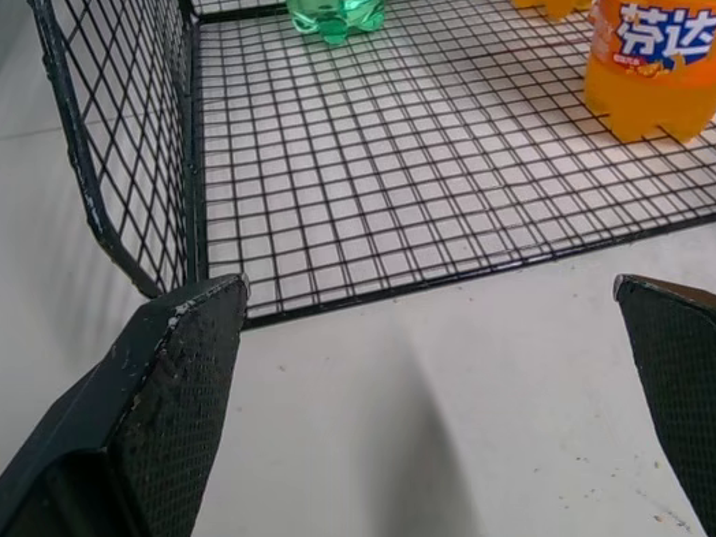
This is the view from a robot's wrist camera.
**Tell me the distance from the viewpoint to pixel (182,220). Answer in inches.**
The z-distance from the camera to pixel (182,220) is 8.9 inches.

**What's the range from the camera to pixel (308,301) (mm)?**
The distance from the camera to pixel (308,301) is 193 millimeters.

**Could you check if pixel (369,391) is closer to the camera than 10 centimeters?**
no

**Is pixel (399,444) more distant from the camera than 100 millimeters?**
yes

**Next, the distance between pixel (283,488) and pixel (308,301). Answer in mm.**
In the real scene, pixel (283,488) and pixel (308,301) are separated by 66 millimeters, point to point.

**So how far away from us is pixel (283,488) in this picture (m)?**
The camera is separated from pixel (283,488) by 0.147 meters.

